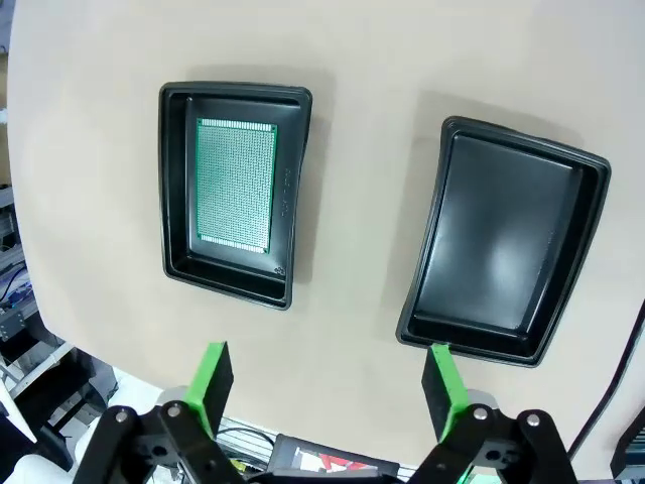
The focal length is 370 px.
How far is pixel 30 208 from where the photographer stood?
41.9 cm

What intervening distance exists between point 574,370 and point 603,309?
0.076 meters

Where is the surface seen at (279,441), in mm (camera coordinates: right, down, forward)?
(-82, 368, 633)

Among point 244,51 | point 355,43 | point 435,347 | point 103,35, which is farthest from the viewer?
point 103,35

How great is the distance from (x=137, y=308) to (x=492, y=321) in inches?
16.17

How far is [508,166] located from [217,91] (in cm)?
23.9

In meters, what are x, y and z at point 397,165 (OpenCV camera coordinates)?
(0.060, -0.068, 0.277)

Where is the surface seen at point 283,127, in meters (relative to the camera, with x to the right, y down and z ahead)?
(-0.032, -0.103, 0.288)

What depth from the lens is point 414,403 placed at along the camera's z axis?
0.364m

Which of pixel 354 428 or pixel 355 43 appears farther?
pixel 354 428

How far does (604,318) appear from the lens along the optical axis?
0.272 m

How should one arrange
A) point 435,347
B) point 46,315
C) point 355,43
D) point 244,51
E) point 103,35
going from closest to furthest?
point 435,347 → point 355,43 → point 244,51 → point 103,35 → point 46,315

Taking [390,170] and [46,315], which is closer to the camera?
[390,170]

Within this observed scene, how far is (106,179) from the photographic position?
0.358 metres

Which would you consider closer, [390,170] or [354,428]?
[390,170]

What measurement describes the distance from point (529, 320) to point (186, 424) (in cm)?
31.0

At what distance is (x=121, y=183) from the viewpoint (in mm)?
353

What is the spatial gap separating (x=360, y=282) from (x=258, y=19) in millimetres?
249

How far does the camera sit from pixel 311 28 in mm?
251

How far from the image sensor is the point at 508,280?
0.942 feet

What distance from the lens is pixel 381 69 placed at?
0.823 feet

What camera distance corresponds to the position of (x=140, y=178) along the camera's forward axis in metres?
0.344

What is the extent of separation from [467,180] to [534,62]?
114 mm
